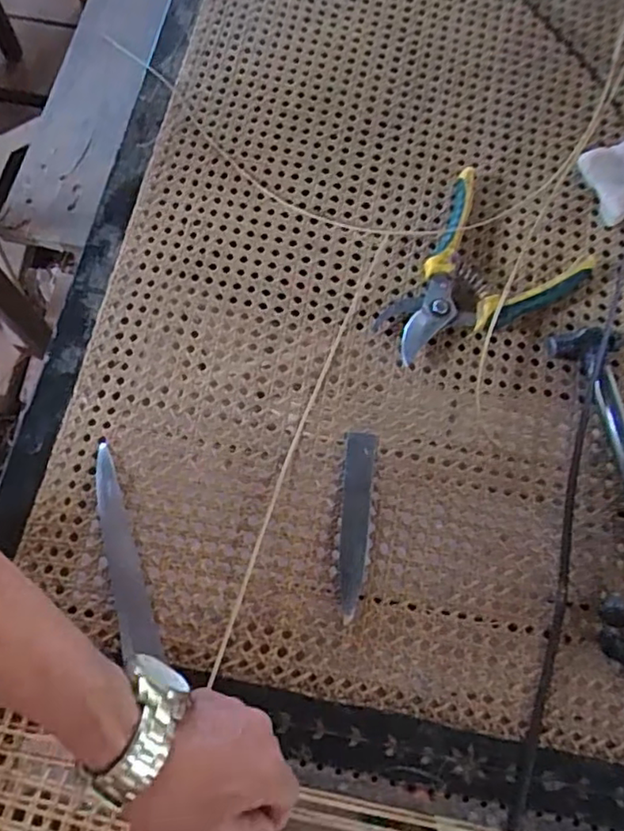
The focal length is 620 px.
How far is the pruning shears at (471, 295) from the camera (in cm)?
52.5
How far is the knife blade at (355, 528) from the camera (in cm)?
47.7
